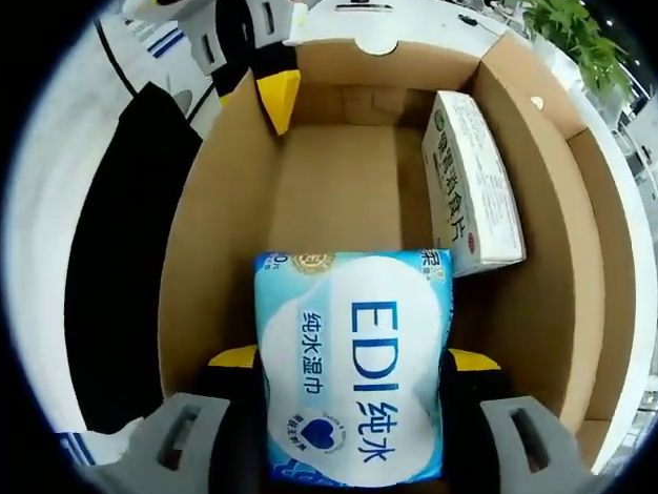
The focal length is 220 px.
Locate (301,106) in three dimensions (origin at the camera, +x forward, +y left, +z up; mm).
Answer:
(157, 25, 116)

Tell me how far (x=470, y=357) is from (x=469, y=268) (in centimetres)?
4.2

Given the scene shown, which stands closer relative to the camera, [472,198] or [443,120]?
[472,198]

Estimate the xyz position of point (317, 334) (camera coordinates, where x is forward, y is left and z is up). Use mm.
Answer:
(82, 5, -34)

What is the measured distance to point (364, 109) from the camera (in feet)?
0.52

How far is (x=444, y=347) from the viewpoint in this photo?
0.08m

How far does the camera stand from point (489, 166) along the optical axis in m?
0.09

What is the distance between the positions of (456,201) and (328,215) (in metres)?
0.09

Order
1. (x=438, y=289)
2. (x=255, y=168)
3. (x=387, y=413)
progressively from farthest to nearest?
(x=255, y=168)
(x=438, y=289)
(x=387, y=413)

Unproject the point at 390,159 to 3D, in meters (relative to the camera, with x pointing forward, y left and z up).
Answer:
(0.168, -0.049, 0.073)

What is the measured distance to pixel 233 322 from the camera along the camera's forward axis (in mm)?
112

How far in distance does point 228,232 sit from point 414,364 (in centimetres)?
10.8

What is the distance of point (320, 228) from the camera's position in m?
0.15

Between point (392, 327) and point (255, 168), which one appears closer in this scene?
point (392, 327)

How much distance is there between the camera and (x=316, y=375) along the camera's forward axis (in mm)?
76

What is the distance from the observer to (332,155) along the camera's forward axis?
173 mm

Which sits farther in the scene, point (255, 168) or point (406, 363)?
point (255, 168)

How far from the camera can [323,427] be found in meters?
0.07

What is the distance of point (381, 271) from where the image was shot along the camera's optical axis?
0.09 m

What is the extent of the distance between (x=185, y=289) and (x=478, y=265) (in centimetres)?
12.5

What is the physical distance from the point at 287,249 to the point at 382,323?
0.09 m

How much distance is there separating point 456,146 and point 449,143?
0.01m

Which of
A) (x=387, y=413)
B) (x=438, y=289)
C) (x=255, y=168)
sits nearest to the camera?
(x=387, y=413)
